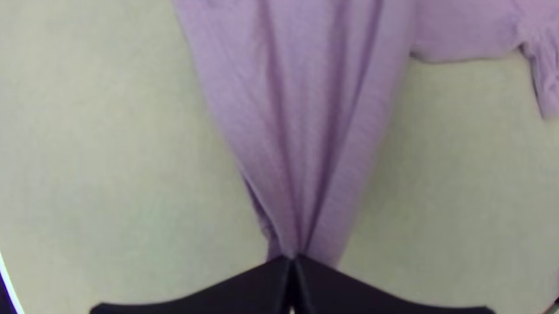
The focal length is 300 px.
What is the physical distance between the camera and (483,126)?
22.0 centimetres

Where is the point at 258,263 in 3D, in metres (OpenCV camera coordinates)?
(-0.016, 0.080, 0.213)

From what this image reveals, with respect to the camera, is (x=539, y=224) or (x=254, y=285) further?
(x=539, y=224)

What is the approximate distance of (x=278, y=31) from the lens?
21.4 centimetres

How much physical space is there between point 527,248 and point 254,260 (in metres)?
0.267

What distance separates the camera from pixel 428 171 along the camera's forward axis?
0.217 meters

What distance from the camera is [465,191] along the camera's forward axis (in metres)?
0.216

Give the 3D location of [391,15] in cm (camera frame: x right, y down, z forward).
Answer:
(9.3, -12.2, 21.9)

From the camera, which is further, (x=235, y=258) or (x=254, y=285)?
(x=235, y=258)

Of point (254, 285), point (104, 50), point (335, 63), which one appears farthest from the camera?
point (104, 50)

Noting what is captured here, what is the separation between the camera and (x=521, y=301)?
0.205 m

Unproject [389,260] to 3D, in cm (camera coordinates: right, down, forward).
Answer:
(8.6, 8.0, 21.2)

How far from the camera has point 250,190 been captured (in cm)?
21.3

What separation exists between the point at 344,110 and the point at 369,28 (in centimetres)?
8.1

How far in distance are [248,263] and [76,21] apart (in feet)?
0.959

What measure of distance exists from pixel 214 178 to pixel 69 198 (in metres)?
0.141

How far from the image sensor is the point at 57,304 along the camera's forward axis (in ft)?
0.683

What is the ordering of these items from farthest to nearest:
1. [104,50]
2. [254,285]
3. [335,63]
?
[104,50]
[335,63]
[254,285]

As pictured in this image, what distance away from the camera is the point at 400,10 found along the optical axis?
0.222 m

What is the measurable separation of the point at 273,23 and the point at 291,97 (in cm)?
6.9

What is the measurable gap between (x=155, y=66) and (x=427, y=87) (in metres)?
0.225

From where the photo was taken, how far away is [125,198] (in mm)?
217
